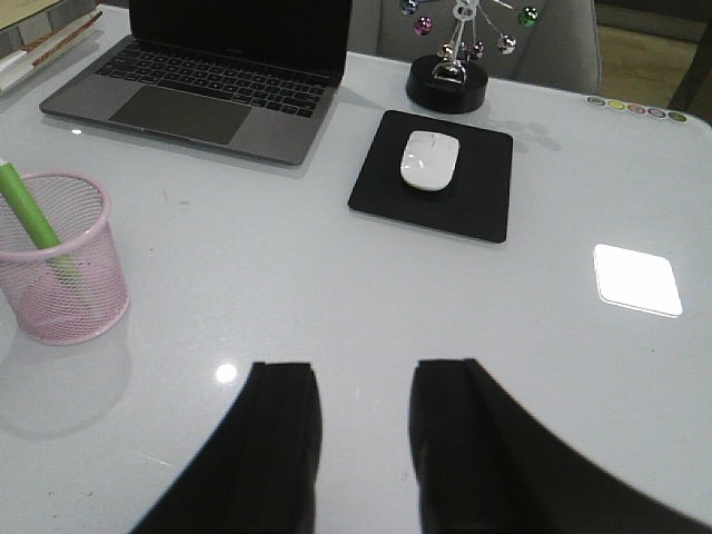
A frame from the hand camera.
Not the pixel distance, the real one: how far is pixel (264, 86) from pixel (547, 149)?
Looks like 363 millimeters.

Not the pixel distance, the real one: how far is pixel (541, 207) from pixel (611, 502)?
Looks like 557 millimeters.

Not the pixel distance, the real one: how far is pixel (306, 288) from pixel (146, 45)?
Looks like 474 millimeters.

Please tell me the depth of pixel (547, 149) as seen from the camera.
It's 676 millimeters away.

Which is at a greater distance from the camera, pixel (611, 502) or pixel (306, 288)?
Pixel (306, 288), I'd say.

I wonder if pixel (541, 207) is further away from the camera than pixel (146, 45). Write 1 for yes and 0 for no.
0

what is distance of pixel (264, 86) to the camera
The camera is 698 millimeters from pixel (264, 86).

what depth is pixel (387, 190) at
585 millimeters.

